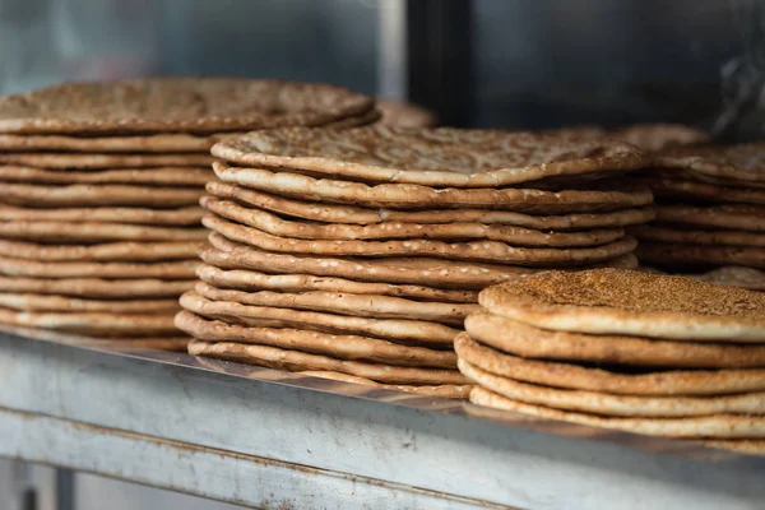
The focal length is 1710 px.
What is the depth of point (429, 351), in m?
1.043
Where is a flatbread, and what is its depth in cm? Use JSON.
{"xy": [425, 216], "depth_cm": 103.9}
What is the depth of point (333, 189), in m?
1.043
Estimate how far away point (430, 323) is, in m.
1.037
